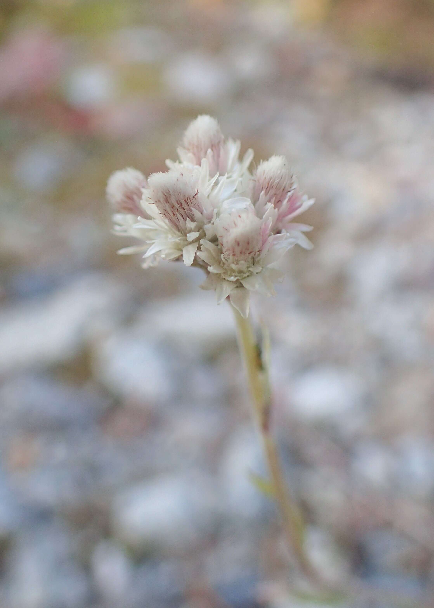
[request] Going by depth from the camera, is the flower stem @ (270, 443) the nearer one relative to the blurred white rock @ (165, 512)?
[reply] Yes.
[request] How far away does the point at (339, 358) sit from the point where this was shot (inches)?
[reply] 7.3 inches.
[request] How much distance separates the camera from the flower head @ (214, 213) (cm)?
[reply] 10.4 centimetres.
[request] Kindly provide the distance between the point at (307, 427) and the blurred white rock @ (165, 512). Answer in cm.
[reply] 3.4 centimetres.
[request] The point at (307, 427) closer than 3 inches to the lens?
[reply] No.
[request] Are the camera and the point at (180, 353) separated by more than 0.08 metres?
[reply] Yes.
